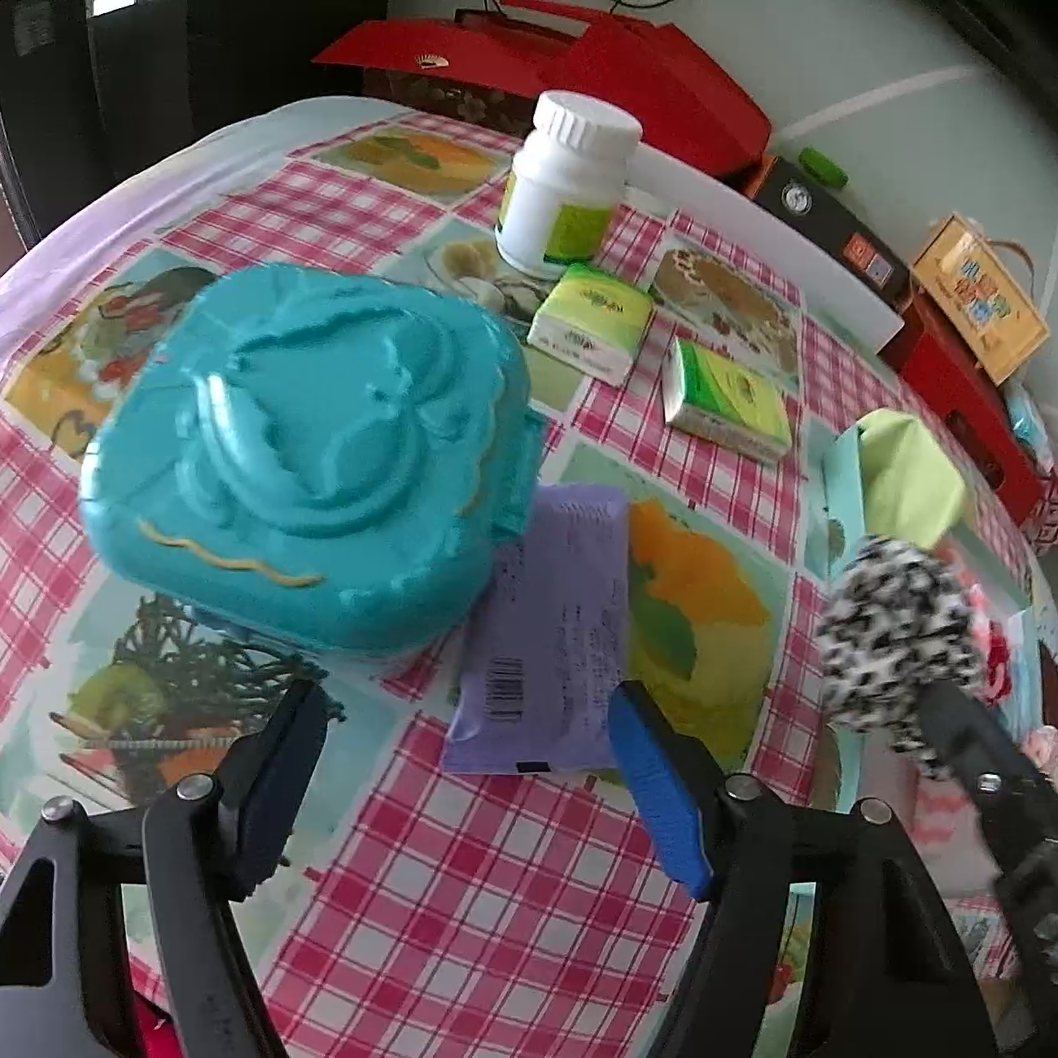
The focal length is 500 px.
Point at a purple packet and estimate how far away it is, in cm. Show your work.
Pixel: (544, 637)
Edge pixels: (527, 772), (554, 486)
Apparent size = √((554 − 527)² + (772 − 486)²) = 287 px
Physical size ≈ 9.2 cm
Distance from the camera = focal length × physical size ÷ apparent size = 500 × 9.2 ÷ 287 = 16.0 cm
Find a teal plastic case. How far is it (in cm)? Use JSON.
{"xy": [323, 456], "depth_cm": 7.6}
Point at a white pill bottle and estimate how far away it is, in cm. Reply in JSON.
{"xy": [567, 177], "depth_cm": 17.8}
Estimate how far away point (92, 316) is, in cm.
17.5
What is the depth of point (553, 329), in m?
0.200
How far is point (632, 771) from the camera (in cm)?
9.7
